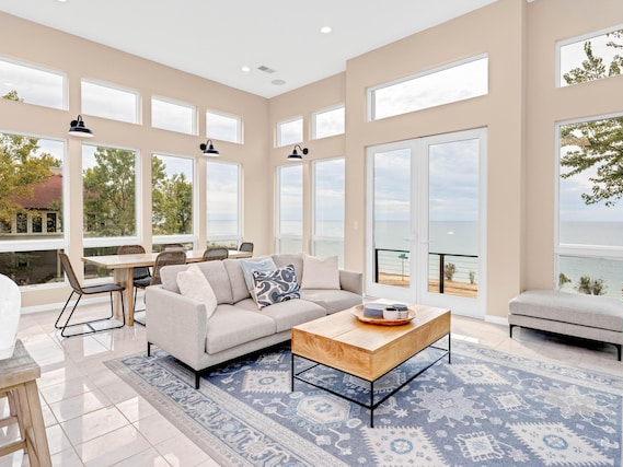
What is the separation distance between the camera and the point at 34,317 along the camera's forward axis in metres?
4.60

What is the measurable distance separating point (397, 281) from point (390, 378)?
109 inches

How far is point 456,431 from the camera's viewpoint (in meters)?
2.28

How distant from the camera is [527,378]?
303cm

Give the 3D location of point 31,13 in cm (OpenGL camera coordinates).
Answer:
(-361, 283, -454)

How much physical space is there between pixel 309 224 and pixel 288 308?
3647 mm

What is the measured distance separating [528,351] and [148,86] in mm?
6452

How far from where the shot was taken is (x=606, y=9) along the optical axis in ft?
13.3

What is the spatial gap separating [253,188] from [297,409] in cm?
568

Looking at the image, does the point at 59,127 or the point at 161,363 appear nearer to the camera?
the point at 161,363

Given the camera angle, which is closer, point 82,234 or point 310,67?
point 82,234

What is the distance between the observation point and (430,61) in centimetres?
509

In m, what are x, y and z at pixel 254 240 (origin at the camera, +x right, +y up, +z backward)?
(-1.21, -0.14, -7.67)

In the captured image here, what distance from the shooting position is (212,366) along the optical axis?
10.0 feet

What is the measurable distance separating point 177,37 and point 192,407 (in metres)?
4.99

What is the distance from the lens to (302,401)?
2.60 m

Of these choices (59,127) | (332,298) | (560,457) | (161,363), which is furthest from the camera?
(59,127)

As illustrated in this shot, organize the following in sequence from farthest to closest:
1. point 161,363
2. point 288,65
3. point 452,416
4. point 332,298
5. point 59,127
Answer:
point 288,65 > point 59,127 > point 332,298 > point 161,363 > point 452,416

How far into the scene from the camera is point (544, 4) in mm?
4418

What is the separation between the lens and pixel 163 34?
5.09 metres

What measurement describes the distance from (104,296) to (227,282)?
3.09 metres

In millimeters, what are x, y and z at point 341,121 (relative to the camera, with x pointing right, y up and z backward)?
(532, 2036, -6646)

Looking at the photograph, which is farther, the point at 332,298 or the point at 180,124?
the point at 180,124
